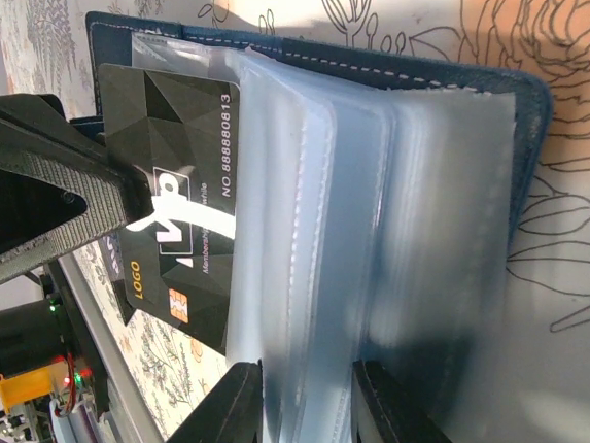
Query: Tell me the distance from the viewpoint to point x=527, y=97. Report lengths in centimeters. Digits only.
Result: 6.0
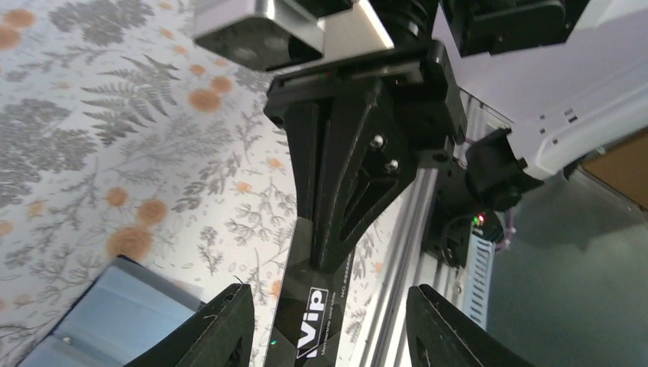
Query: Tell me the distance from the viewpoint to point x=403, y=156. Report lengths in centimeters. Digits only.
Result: 17.4
